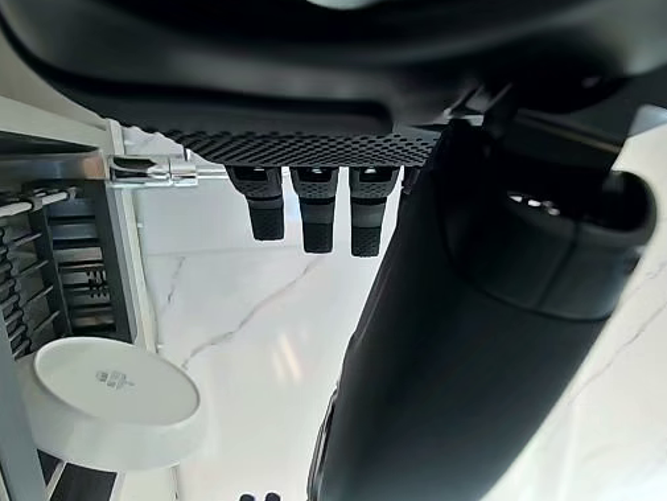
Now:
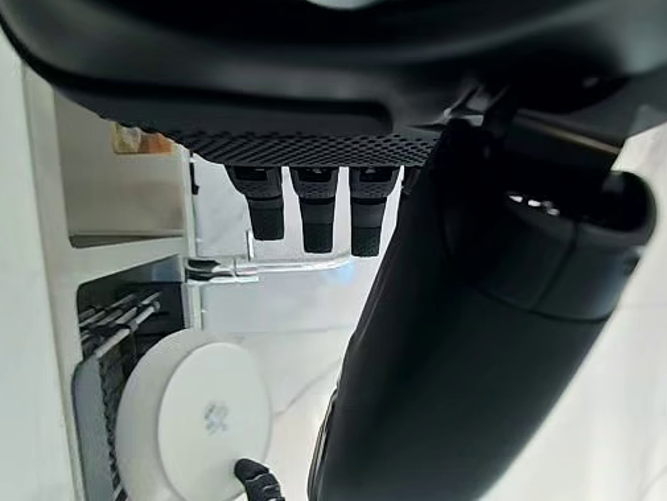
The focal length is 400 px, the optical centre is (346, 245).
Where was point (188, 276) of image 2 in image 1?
[114, 176]
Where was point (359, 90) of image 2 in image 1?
on the gripper
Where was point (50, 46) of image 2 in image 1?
on the gripper
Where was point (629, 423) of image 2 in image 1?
hidden
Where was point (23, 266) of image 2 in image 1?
out of view
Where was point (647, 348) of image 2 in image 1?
hidden
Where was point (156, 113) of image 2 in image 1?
on the gripper
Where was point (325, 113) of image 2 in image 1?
on the gripper
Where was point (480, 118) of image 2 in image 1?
on the gripper
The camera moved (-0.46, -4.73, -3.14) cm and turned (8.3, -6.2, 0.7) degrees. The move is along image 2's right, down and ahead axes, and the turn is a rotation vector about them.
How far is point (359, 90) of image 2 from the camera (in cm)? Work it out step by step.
Match in image 1: it moves with the camera, so can't triangulate
Depth by eye: about 5.6 cm
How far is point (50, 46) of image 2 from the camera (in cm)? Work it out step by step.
Match in image 1: it moves with the camera, so can't triangulate
Depth by eye: about 5.3 cm
